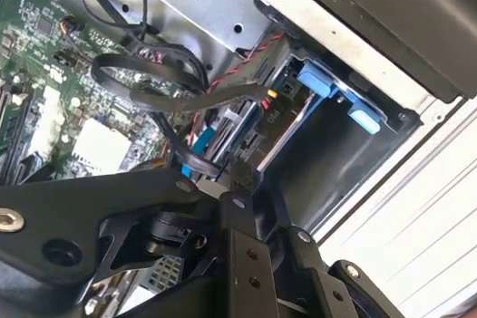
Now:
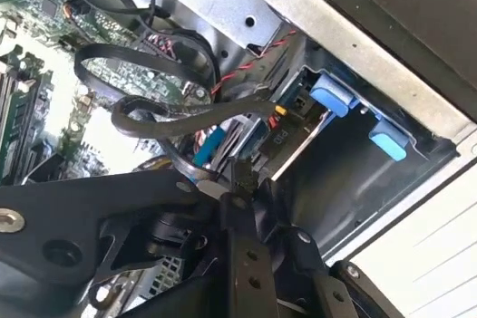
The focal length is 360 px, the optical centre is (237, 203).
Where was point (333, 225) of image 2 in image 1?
[319, 205]
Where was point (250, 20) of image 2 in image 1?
[238, 27]
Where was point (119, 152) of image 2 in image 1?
[108, 163]
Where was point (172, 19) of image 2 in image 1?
[161, 36]
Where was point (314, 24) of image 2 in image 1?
[300, 15]
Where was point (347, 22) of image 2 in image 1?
[327, 13]
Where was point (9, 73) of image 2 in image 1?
[2, 87]
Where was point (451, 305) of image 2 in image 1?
[427, 300]
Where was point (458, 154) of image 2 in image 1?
[422, 123]
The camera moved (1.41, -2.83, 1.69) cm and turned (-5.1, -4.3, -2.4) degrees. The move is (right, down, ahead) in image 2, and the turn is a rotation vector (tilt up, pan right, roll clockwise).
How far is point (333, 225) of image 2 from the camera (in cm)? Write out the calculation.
Same point in image 1: (319, 205)
Lens distortion: small
Corrected for the turn = (319, 205) rotated by (5.1, 4.3, 2.4) degrees = (349, 177)
Parallax in y = 177 - 225 = -48 px
Pixels from centre = 177 - 203 = -26 px
Depth = (focal length * move down - pixels from centre * move ahead) / parallax = (360 * (-2.83) - (-26) * 1.69) / (-48) = (-1018.8 - (-43.94)) / (-48) = -974.86 / (-48) = 20.3 cm
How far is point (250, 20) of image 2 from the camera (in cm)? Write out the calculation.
Same point in image 1: (238, 27)
Lens distortion: small
Corrected for the turn = (238, 27) rotated by (5.1, 4.3, 2.4) degrees = (274, -15)
Parallax in y = -15 - 20 = -35 px
Pixels from centre = -15 - 203 = -218 px
Depth = (focal length * move down - pixels from centre * move ahead) / parallax = (360 * (-2.83) - (-218) * 1.69) / (-35) = (-1018.8 - (-368.42)) / (-35) = -650.38 / (-35) = 18.6 cm
